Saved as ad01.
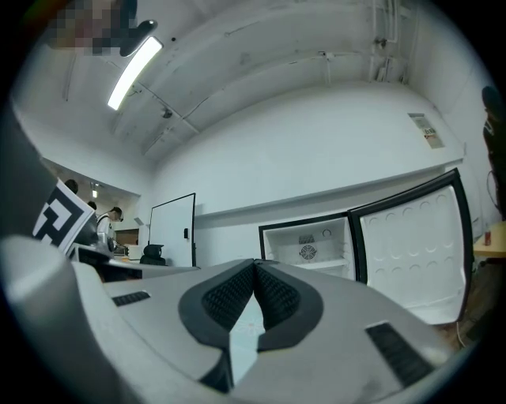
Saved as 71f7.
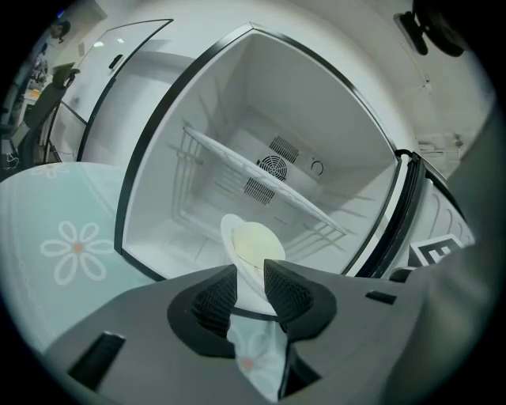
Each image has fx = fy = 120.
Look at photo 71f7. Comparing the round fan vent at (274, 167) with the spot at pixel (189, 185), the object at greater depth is the round fan vent at (274, 167).
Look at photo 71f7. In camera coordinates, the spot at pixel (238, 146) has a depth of 30 centimeters.
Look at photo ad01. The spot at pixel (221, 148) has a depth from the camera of 149 centimeters.
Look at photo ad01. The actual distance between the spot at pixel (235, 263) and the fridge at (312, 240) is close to 63 centimeters.
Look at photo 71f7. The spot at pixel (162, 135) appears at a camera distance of 11 centimeters.
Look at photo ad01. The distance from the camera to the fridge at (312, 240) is 60 centimeters.
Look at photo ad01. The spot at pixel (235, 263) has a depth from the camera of 9 centimeters.
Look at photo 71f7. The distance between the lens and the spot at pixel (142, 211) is 14 centimeters.
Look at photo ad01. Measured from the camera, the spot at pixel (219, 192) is 130 centimeters away.
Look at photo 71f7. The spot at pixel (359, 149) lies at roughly 20 centimeters from the camera.
